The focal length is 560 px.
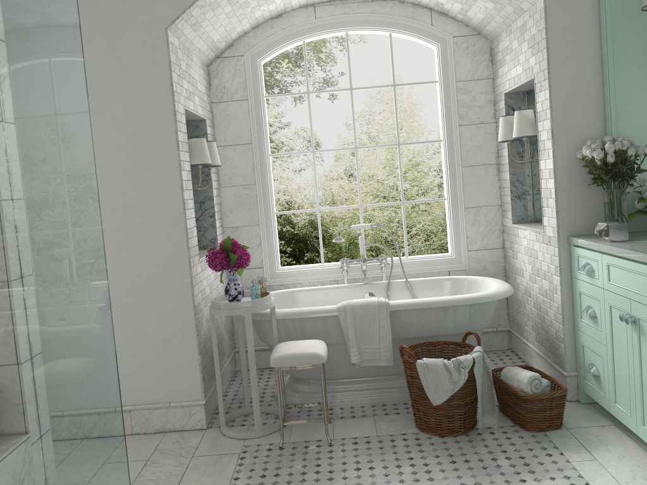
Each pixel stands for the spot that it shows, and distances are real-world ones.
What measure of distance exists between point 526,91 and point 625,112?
105cm

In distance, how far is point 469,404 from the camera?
349 cm

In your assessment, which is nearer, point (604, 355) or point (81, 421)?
point (81, 421)

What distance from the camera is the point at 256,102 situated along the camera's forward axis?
4.94m

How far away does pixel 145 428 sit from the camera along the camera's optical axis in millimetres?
3903

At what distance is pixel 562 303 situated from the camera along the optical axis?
150 inches

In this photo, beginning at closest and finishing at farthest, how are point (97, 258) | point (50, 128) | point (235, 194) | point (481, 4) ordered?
point (50, 128)
point (97, 258)
point (481, 4)
point (235, 194)

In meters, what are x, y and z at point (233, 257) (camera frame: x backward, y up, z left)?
(-3.73, -0.26, 0.60)

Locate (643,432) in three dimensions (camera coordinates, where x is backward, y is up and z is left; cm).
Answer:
(-302, -115, -172)

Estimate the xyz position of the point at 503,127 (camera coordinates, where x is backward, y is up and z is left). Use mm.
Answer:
(-4443, 728, -1427)

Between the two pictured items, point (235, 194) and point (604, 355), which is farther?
point (235, 194)

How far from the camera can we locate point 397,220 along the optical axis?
10.1m

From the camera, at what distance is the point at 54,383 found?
2068 mm

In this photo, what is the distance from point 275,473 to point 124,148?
2284mm

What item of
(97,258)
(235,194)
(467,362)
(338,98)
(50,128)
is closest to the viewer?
(50,128)

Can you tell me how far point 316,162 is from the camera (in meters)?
10.1

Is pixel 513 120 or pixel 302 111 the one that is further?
pixel 302 111

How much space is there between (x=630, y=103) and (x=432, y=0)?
1.84 meters

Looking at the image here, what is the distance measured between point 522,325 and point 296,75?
6.67 meters

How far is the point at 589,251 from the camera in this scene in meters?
3.49

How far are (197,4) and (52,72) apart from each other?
1740 mm

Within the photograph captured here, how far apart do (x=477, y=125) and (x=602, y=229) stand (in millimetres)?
1791

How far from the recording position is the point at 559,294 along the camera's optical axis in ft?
12.5
